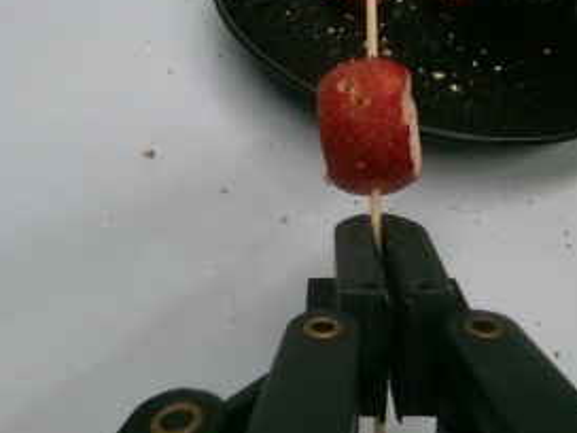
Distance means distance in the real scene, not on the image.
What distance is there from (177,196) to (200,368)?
0.202 feet

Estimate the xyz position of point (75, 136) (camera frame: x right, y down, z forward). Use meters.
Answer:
(-0.078, -0.029, 0.177)

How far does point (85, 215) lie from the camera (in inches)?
6.18

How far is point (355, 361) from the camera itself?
62mm

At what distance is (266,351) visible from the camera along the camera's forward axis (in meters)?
0.132

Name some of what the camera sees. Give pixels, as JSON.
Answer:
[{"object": "thin wooden skewer", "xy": [372, 32]}]

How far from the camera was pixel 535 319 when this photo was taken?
140 millimetres

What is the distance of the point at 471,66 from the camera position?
7.97 inches

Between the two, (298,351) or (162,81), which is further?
(162,81)

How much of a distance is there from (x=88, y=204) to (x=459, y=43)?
6.93 inches

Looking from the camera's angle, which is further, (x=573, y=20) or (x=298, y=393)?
(x=573, y=20)

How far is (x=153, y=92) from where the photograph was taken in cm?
19.4

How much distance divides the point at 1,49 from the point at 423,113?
0.177m

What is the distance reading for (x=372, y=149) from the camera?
0.277ft

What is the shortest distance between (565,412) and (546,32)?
229 millimetres

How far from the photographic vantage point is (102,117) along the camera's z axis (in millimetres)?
184

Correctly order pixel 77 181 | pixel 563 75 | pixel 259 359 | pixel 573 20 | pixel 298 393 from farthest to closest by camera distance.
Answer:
pixel 573 20
pixel 563 75
pixel 77 181
pixel 259 359
pixel 298 393

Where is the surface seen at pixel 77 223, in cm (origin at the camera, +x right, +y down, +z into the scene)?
(-6.8, 0.3, 15.5)
